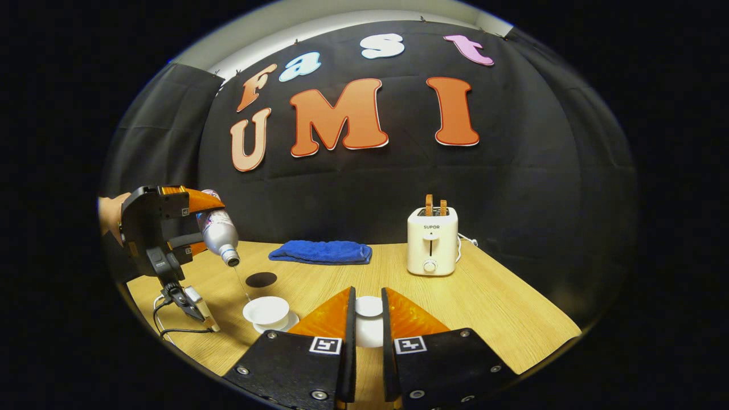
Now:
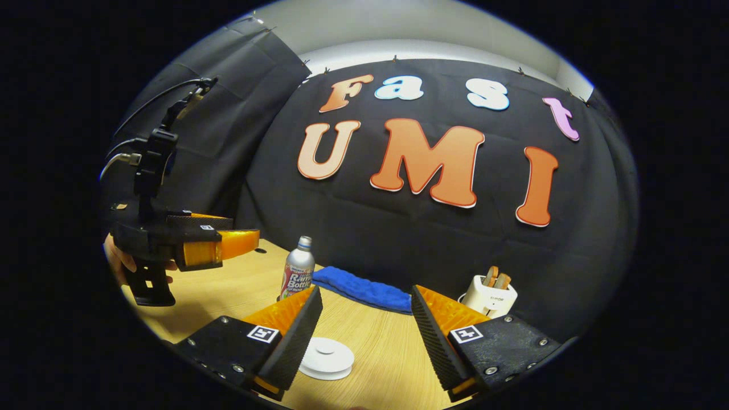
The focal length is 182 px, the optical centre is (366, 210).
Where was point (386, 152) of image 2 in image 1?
[297, 124]
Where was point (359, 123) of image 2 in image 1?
[269, 109]
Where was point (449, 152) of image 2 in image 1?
[350, 105]
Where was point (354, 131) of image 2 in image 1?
[267, 117]
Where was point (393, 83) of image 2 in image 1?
[294, 64]
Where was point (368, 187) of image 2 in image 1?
[292, 159]
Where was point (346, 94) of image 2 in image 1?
[256, 88]
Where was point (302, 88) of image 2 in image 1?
[219, 95]
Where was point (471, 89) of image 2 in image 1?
[365, 46]
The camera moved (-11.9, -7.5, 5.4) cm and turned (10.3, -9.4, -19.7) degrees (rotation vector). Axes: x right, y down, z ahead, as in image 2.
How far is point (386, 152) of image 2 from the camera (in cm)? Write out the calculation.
Match in image 1: (297, 124)
Lens distortion: too large to triangulate
Depth ≈ 66.3 cm
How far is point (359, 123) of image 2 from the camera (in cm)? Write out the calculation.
Match in image 1: (269, 109)
Lens distortion: too large to triangulate
Depth ≈ 75.1 cm
